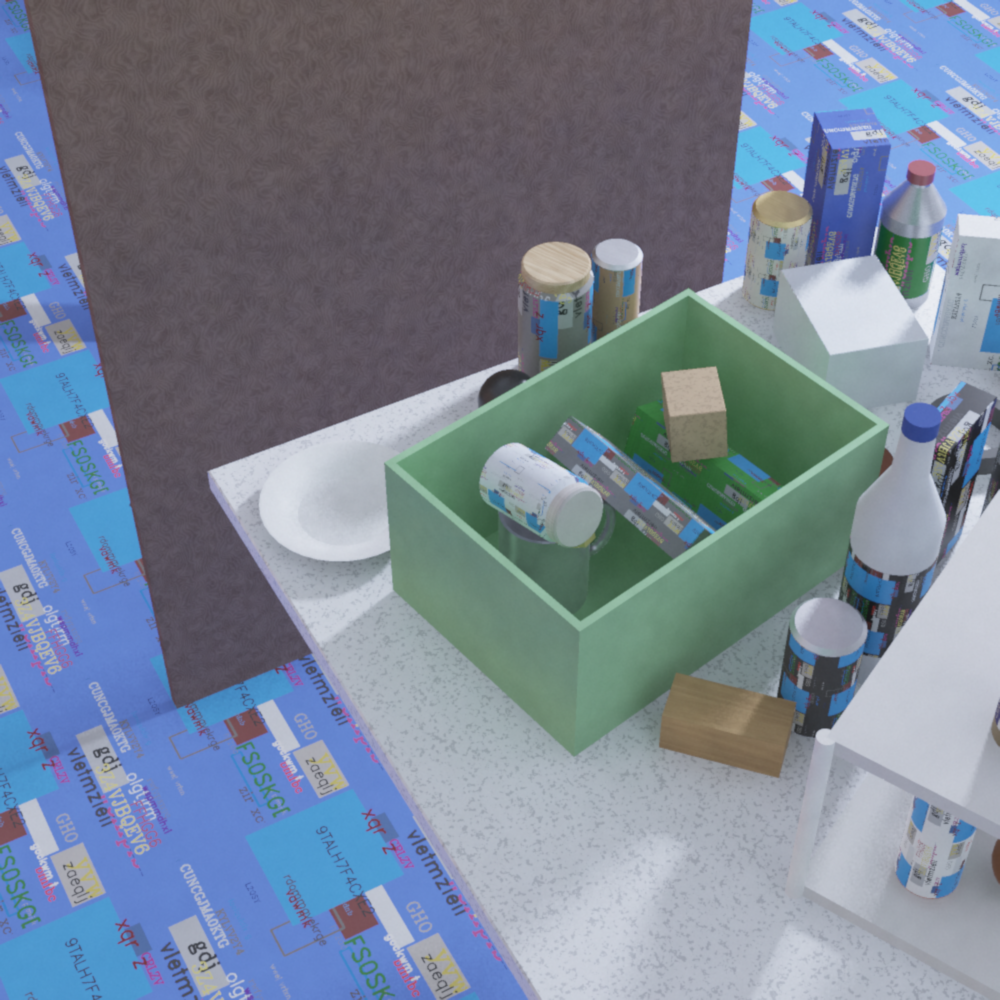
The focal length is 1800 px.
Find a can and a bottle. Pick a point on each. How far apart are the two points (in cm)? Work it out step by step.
Can: at (774, 244), depth ≈ 195.0 cm
Bottle: at (895, 538), depth ≈ 150.7 cm
Difference in the image plane ≈ 31.1 cm
Depth difference = 195.0 - 150.7 = 44.3 cm
Straight-line distance = sqrt(difference in the image plane^2 + depth difference^2) = sqrt(31.1^2 + 44.3^2) = 54.1 cm
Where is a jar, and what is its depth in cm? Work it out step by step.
Pixel: (553, 305)
Edge pixels: (518, 310), (591, 310)
Size in the image = 591 - 518 = 73 px
Physical size ≈ 7.5 cm
Distance = focal length * physical size / size in the image = 1800 * 7.5 / 73 = 184.9 cm
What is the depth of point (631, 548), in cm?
175.6
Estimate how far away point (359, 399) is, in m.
2.347
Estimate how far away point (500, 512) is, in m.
1.640
